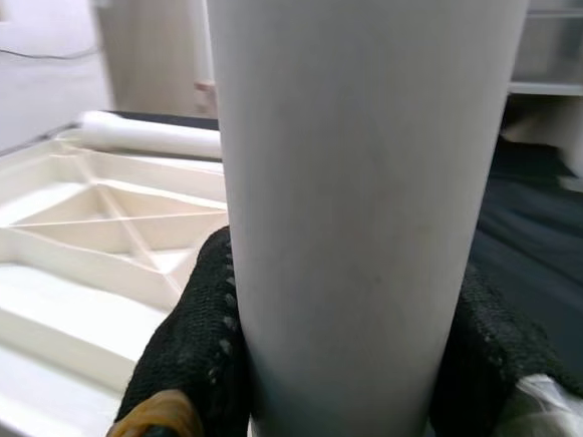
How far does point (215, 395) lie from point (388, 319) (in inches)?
0.98

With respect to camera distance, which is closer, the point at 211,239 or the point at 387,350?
the point at 387,350

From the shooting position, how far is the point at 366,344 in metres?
0.054

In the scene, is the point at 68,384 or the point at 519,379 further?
the point at 68,384

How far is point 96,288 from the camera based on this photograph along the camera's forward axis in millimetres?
290

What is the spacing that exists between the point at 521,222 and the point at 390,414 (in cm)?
42.5

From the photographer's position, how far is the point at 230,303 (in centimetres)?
6.3

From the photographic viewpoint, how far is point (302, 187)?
4.9 cm

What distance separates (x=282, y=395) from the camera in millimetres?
62

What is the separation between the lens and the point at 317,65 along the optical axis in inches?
1.79

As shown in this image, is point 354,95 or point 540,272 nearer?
point 354,95

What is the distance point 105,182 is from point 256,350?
424mm

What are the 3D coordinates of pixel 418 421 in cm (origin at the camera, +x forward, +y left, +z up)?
(6.7, -2.1, -3.3)

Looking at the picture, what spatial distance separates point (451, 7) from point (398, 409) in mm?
54

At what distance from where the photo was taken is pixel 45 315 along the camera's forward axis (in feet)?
0.883

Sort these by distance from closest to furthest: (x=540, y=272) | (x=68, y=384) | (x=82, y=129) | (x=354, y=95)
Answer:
(x=354, y=95) < (x=68, y=384) < (x=540, y=272) < (x=82, y=129)

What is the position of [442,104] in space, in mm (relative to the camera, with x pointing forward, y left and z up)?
(48, -18, 13)

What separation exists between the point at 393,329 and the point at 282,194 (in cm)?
2.3

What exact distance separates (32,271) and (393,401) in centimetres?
32.4

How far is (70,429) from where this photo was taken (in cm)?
20.3

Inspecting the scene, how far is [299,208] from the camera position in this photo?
50 mm

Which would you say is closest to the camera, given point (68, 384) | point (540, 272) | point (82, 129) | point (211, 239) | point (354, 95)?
point (354, 95)

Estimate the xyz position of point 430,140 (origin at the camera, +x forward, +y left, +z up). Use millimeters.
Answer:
(48, -16, 9)
